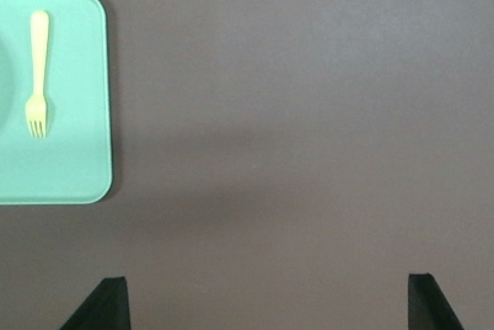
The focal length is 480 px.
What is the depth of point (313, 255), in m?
0.62
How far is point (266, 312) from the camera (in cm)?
62.2
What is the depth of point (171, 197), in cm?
60.9
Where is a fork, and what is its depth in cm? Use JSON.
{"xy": [36, 75], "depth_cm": 58.9}
